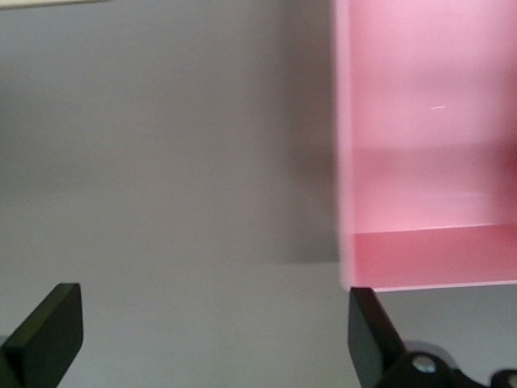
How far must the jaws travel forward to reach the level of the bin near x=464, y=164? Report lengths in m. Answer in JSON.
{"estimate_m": 0.362}

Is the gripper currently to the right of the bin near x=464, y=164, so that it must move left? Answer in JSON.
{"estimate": false}

